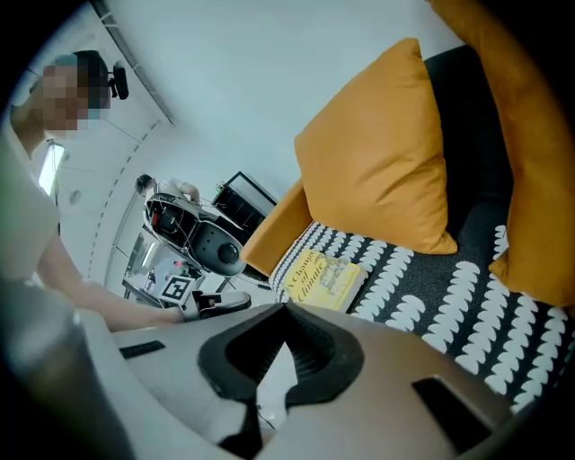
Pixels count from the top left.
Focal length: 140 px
Point <314, 175> is more remote from the camera than point <389, 205> by 21.2 centimeters.
